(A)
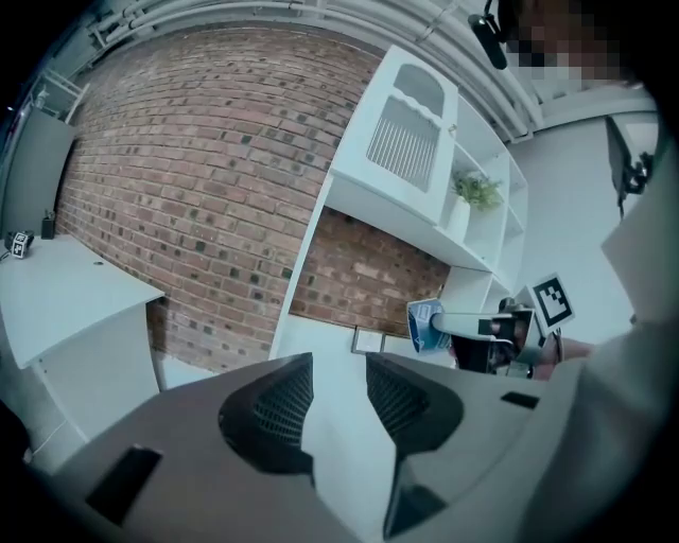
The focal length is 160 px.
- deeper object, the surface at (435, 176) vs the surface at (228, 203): surface at (228, 203)
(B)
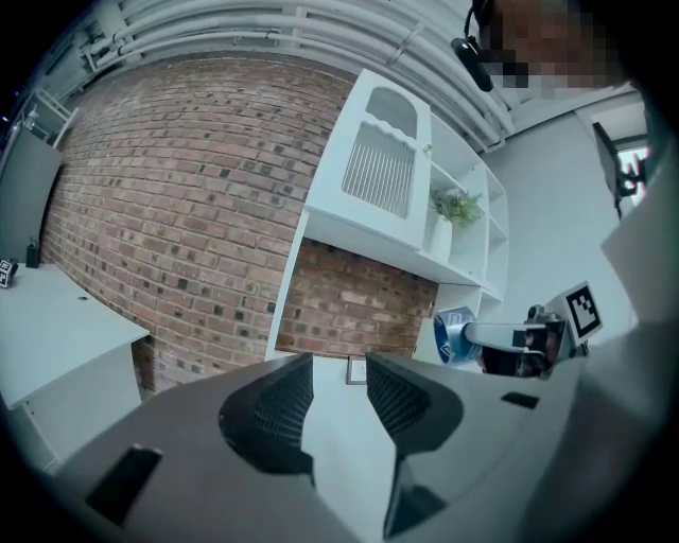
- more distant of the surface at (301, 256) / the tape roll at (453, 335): surface at (301, 256)
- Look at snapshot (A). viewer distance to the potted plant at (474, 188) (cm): 44
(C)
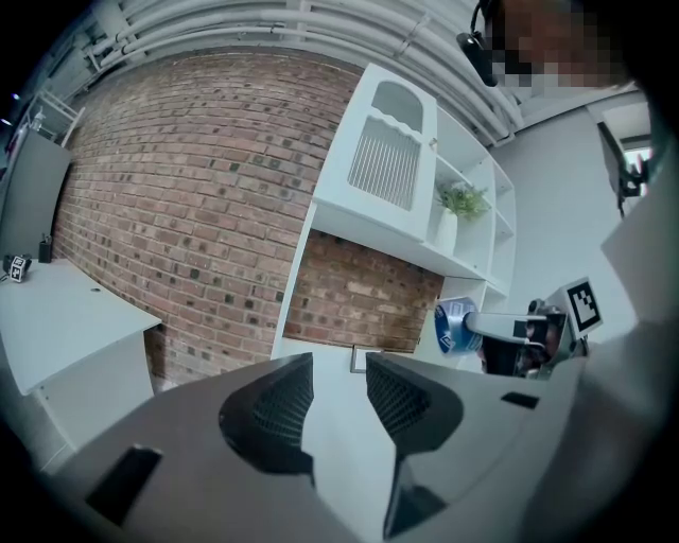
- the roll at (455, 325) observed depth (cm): 18
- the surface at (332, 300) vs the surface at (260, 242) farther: surface at (332, 300)
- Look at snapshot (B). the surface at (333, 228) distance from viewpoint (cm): 40
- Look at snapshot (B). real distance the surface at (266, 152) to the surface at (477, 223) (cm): 100
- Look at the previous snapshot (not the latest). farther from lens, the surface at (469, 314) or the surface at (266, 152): surface at (266, 152)
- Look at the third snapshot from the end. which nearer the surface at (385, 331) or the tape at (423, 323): tape at (423, 323)
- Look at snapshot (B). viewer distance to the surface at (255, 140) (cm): 55
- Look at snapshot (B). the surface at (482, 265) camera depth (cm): 54
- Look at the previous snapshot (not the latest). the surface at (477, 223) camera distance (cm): 58
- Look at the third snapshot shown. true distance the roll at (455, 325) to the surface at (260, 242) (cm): 66
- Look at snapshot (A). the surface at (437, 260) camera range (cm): 81
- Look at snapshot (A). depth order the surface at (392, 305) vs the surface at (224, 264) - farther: surface at (392, 305)
